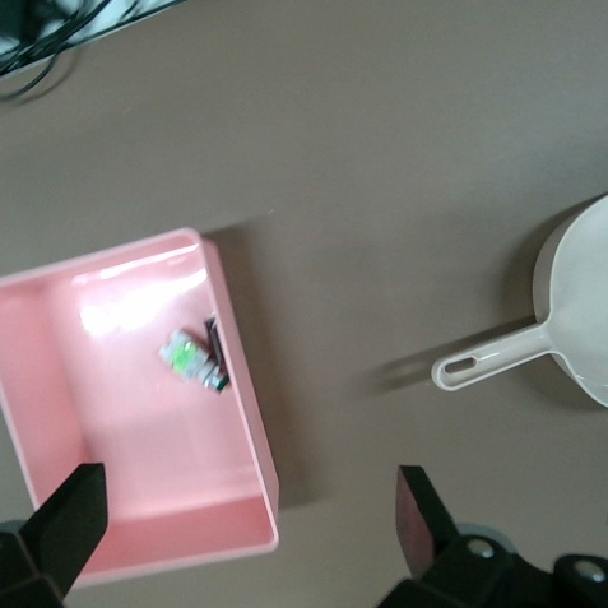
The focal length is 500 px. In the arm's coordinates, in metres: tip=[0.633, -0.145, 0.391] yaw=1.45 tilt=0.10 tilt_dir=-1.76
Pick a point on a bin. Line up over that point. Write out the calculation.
Bin: pixel (244, 393)
Where the gripper would land: (310, 334)
Gap right in the image: about -0.065 m
Gap up in the image: about -0.051 m
Image right, in the arm's axes = (cos(yaw), sin(yaw)) = (cos(1.45), sin(1.45)) = (0.121, 0.993)
Image up, in the arm's axes = (-sin(yaw), cos(yaw)) = (-0.993, 0.121)
Move = gap right * image right + gap up * image up = -0.065 * (0.121, 0.993) + (-0.051) * (-0.993, 0.121) = (0.043, -0.071) m
Goal = tip + move = (0.633, -0.145) + (0.043, -0.071) = (0.676, -0.216) m
Length of the move = sqrt(0.043^2 + (-0.071)^2) = 0.083 m
Lined up to begin with (within 0.02 m)? 0.083 >= 0.02, so no
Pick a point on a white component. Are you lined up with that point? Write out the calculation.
White component: pixel (189, 360)
Where the gripper would land: (310, 334)
Gap right in the image: about -0.139 m
Gap up in the image: about -0.028 m
Image right, in the arm's axes = (cos(yaw), sin(yaw)) = (cos(1.45), sin(1.45)) = (0.121, 0.993)
Image up, in the arm's axes = (-sin(yaw), cos(yaw)) = (-0.993, 0.121)
Move = gap right * image right + gap up * image up = -0.139 * (0.121, 0.993) + (-0.028) * (-0.993, 0.121) = (0.011, -0.141) m
Goal = tip + move = (0.633, -0.145) + (0.011, -0.141) = (0.644, -0.286) m
Length of the move = sqrt(0.011^2 + (-0.141)^2) = 0.141 m
Lined up (within 0.02 m)? 0.141 >= 0.02, so no
